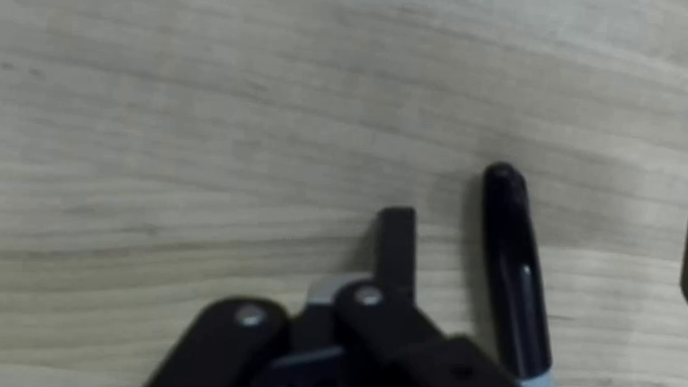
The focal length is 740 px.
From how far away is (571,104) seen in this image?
0.164 meters

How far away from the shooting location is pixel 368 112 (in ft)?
0.514

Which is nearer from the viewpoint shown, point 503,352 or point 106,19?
point 106,19

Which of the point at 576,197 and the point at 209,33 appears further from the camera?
the point at 576,197

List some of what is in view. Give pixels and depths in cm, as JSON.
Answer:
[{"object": "pen", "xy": [515, 274], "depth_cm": 16.0}]

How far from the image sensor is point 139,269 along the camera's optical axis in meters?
0.157

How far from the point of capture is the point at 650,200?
0.572 feet

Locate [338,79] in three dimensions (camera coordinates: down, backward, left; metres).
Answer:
(-0.024, -0.154, 0.001)

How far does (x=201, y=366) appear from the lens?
0.105 m

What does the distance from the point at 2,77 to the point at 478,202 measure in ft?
0.324

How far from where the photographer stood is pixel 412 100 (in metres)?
0.158

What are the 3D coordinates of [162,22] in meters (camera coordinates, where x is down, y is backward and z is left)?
(-0.033, -0.146, 0.034)

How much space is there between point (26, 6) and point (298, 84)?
5.1cm

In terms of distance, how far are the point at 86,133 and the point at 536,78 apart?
0.094 metres

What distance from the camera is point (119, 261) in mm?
156

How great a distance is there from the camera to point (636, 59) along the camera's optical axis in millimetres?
165
